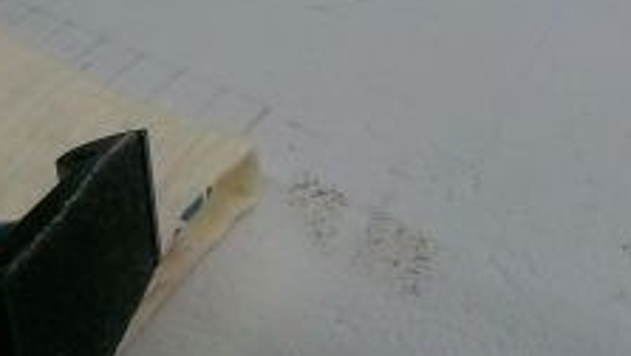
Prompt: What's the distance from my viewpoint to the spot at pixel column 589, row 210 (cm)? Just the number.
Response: 18.9

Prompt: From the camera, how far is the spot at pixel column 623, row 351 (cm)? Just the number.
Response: 16.0

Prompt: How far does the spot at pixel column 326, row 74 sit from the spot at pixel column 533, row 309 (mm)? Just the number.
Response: 112

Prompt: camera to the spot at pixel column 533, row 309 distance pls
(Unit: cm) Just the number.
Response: 16.8

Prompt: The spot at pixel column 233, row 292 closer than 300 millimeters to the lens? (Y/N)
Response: Y.

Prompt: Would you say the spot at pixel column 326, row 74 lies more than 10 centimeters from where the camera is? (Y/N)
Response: Y.

